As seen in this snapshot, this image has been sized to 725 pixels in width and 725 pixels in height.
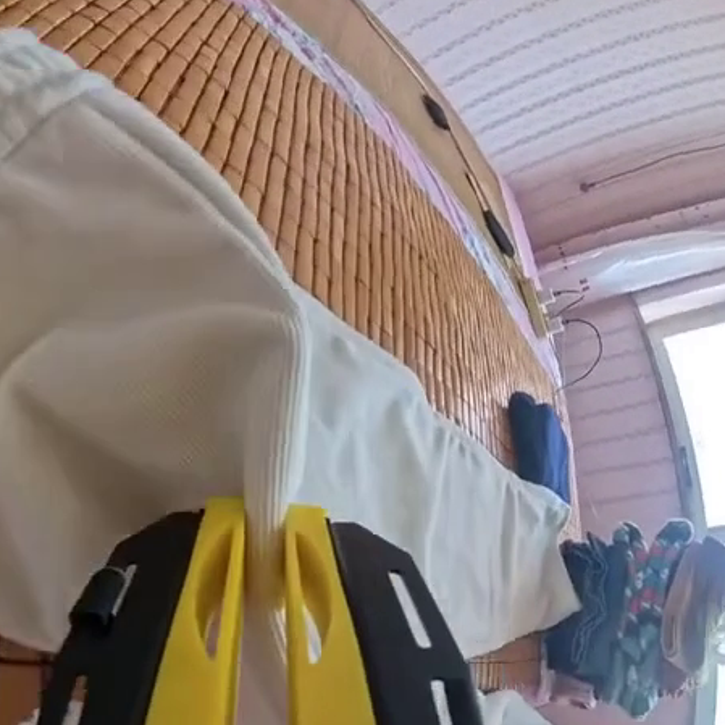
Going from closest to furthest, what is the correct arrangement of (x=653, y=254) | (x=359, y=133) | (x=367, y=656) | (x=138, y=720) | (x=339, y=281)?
(x=138, y=720), (x=367, y=656), (x=339, y=281), (x=359, y=133), (x=653, y=254)

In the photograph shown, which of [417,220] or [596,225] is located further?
[596,225]

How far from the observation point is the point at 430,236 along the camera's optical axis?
907 millimetres

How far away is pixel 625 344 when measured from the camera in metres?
2.22

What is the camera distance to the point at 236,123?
0.50 metres

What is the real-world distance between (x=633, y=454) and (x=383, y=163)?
5.899ft

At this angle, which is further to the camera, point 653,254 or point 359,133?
point 653,254

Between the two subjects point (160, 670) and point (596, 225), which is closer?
point (160, 670)

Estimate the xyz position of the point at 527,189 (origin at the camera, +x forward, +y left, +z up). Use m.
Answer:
(2.324, -0.865, 0.928)

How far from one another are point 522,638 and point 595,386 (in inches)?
69.50

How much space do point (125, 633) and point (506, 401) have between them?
1.00m

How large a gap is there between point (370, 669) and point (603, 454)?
2289 millimetres

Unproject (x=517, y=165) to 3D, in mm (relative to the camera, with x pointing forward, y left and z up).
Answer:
(2223, -789, 1014)

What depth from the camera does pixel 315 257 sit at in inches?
20.63

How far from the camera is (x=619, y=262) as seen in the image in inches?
80.70

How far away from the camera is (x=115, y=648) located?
5.9 centimetres

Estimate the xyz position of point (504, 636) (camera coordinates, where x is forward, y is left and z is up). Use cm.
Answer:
(63.0, -24.9, -41.8)

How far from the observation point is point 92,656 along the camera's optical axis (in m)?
0.06

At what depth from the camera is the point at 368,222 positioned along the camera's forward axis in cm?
68.3

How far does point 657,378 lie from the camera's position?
6.739 ft

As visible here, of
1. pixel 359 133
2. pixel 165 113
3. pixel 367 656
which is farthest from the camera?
pixel 359 133

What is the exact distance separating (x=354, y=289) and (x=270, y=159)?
7.38 inches

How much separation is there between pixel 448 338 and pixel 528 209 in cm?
195.6
